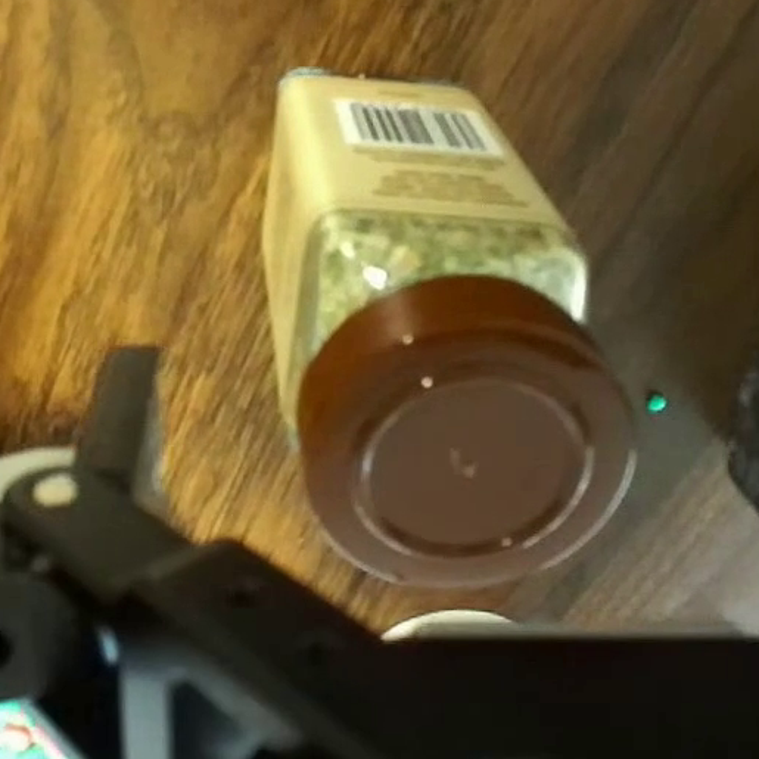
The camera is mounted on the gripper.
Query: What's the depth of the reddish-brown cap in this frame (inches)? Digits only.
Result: 5.5
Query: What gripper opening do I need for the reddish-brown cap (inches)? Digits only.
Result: 1.7
